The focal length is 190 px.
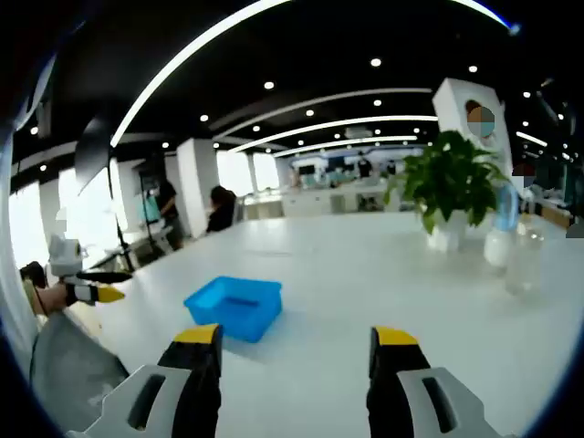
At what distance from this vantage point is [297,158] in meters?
5.08

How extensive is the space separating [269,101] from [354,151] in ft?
8.56

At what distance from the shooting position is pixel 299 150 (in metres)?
4.87

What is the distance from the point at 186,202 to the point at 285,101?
2.88m

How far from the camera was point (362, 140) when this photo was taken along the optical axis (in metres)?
4.41

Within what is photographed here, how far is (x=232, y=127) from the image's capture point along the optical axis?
3610mm

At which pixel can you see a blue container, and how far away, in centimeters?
(234,306), 37.9 centimeters

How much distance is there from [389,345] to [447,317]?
0.28 m

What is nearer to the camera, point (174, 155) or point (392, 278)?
point (392, 278)

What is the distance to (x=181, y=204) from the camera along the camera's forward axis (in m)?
3.89

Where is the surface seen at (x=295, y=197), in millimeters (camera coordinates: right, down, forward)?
(14, -533, 2815)

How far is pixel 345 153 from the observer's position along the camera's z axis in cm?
463.8

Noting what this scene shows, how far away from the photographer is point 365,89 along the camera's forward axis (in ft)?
8.82

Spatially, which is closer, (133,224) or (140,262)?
(140,262)

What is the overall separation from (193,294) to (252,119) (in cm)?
407.5

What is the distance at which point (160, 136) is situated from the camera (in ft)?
8.96

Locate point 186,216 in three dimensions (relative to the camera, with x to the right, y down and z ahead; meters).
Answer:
(-2.459, -0.390, 3.926)

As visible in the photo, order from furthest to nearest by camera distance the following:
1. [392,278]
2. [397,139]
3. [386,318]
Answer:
[397,139]
[392,278]
[386,318]
